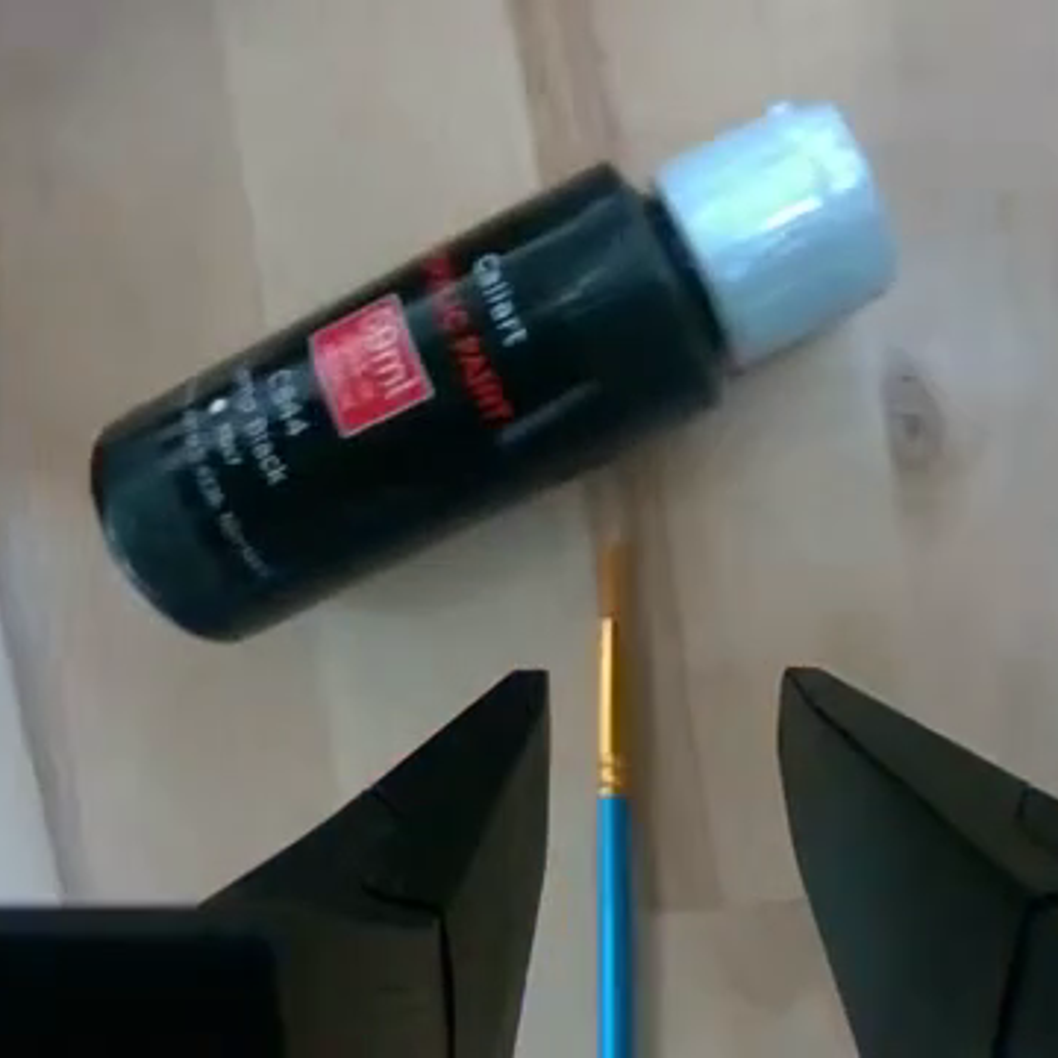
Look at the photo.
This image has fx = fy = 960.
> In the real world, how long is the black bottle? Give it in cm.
9.8
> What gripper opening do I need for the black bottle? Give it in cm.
3.1
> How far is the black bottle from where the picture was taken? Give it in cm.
10.8
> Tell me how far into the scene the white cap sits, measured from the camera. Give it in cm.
10.7
